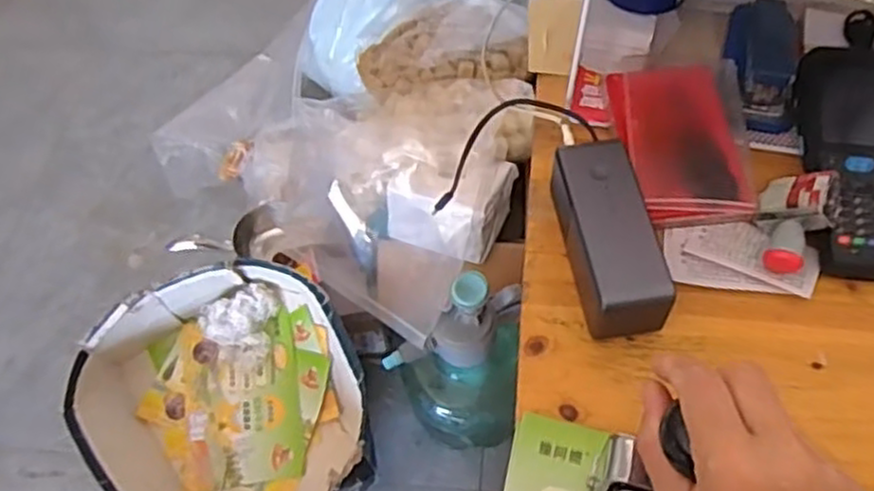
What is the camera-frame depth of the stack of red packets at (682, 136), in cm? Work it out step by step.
Edges: (665, 67), (697, 223)
True size across the line of sight ~ 11.8 cm
Size in the image = sqrt((697 - 665)**2 + (223 - 67)**2) = 159 px
Focal length ~ 740 px
Distance from the camera = focal length * true size / size in the image = 740 * 11.8 / 159 = 54.9 cm
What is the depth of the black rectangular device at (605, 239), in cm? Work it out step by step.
Edges: (584, 143), (638, 333)
True size across the line of sight ~ 13.5 cm
Size in the image = sqrt((638 - 584)**2 + (333 - 143)**2) = 198 px
Distance from the camera = focal length * true size / size in the image = 740 * 13.5 / 198 = 50.5 cm
